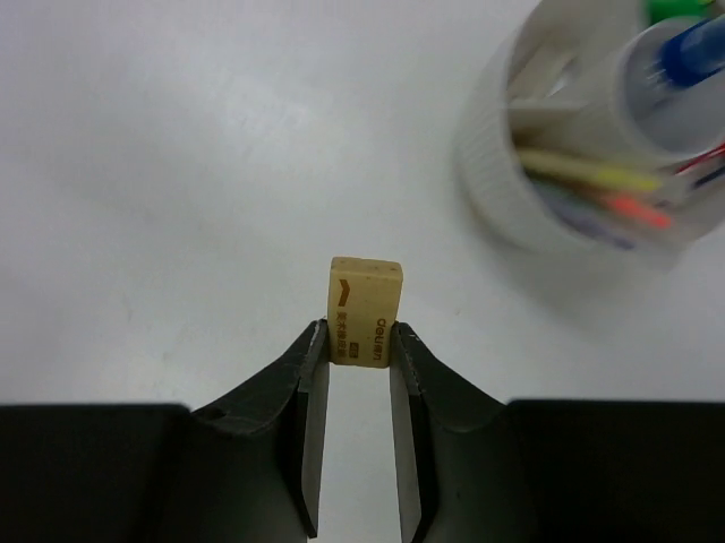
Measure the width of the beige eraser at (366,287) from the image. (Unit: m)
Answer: 0.020 m
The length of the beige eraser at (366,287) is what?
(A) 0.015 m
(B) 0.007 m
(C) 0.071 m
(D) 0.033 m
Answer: D
